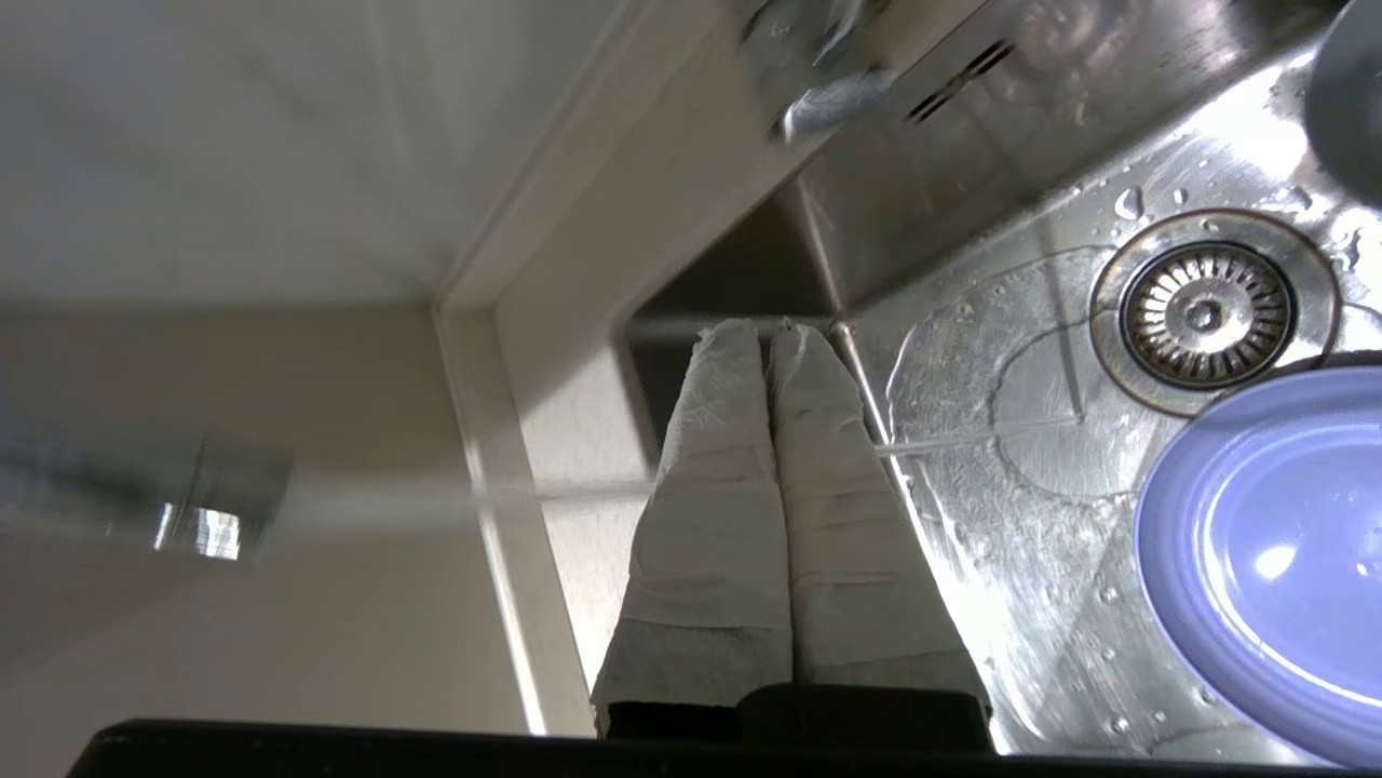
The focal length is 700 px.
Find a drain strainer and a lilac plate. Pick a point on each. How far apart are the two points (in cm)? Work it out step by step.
Drain strainer: pixel (1216, 295), depth ≈ 38.6 cm
Lilac plate: pixel (1259, 509), depth ≈ 37.4 cm
Difference across the image ≈ 11.9 cm
Depth difference = 38.6 − 37.4 = 1.2 cm
Straight-line distance = √(difference across the image² + depth difference²) = √(11.9² + 1.2²) = 12.0 cm
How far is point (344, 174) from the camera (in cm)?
41.4
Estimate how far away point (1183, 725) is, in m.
0.42
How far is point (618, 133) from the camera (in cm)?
41.7
